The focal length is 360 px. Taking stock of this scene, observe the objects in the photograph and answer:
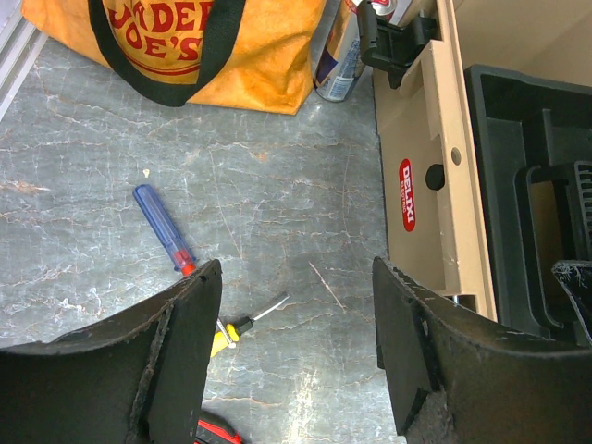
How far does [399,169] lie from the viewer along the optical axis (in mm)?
401

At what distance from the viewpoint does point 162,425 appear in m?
0.085

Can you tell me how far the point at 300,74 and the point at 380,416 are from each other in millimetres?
400

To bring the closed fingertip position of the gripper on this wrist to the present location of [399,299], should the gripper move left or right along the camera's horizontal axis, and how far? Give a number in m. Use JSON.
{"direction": "right", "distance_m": 0.032}

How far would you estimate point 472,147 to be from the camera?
275 millimetres

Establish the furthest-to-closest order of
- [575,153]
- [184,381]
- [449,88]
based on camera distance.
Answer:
[575,153] → [449,88] → [184,381]

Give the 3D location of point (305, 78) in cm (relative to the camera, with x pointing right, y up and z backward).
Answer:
(0.5, 17.6, -43.9)

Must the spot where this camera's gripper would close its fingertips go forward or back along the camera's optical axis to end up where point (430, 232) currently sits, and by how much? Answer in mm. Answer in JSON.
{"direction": "forward", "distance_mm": 180}

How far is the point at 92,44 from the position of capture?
14.49 inches

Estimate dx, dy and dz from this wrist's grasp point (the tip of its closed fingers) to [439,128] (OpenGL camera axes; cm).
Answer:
(11.0, 9.4, -13.3)

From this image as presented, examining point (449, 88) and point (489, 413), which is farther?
point (449, 88)

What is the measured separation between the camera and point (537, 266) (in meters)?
0.308

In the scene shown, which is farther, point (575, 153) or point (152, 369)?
point (575, 153)

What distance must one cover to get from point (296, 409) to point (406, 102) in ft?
1.106

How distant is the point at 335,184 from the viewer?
0.436 metres

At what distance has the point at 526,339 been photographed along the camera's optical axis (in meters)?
0.070

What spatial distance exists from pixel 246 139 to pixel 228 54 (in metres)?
0.103

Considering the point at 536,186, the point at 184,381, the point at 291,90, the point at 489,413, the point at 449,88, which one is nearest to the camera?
the point at 489,413

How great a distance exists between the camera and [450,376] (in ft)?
0.239

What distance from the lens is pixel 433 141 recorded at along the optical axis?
1.065ft

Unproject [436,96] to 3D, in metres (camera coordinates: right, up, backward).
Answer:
(0.107, 0.101, -0.287)

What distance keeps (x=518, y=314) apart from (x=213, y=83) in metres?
0.374

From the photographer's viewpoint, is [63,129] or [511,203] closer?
[511,203]

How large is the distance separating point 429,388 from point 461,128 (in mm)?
245

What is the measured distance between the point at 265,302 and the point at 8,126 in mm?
317

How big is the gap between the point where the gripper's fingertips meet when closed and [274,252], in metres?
0.253

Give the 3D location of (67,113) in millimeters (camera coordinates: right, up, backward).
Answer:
(-249, 116, -380)
